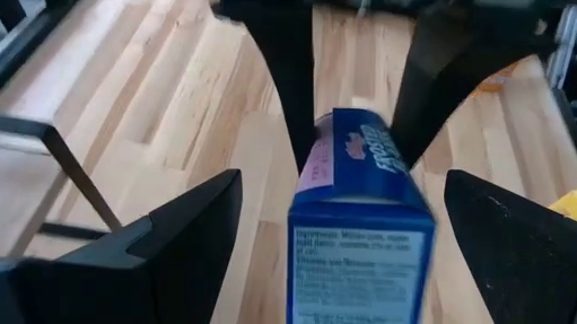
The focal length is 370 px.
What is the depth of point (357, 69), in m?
0.53
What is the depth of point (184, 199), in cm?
8.3
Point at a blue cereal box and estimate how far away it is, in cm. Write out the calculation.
Location: (361, 222)
Edges: (288, 215), (434, 218)
Size in pixels = √((434 − 288)² + (218 − 215)²) = 146 px
Actual size ≈ 4.0 cm
Distance = focal length × actual size ÷ size in pixels = 370 × 4.0 ÷ 146 = 10.1 cm
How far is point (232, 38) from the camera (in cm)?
53.1
